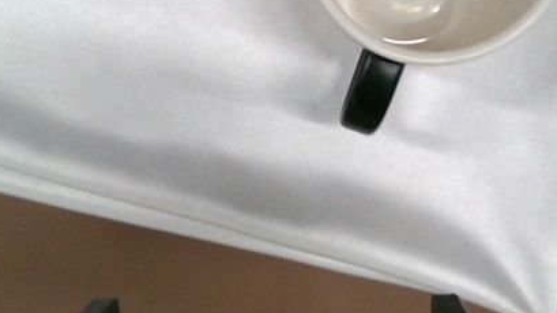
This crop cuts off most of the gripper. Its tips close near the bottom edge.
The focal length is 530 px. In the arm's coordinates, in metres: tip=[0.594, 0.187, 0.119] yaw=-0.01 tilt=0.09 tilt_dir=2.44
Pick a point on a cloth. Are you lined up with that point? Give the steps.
Cloth: at (108, 41)
Going straight down, the gripper lands at: (303, 219)
Gap right in the picture ≈ -0.099 m
Gap up in the picture ≈ 0.091 m
Picture right, in the arm's axes = (cos(yaw), sin(yaw)) = (cos(-0.01), sin(-0.01)) = (1.000, -0.010)
Picture up, in the arm's axes = (-sin(yaw), cos(yaw)) = (0.010, 1.000)
Move = gap right · picture right + gap up · picture up = -0.099 · (1.000, -0.010) + 0.091 · (0.010, 1.000) = (-0.098, 0.092) m
New position = tip + move = (0.594, 0.187) + (-0.098, 0.092) = (0.496, 0.279) m
Length of the move = √((-0.098)² + 0.092²) = 0.134 m
Lined up (within 0.02 m)? 0.134 ≥ 0.02, so no
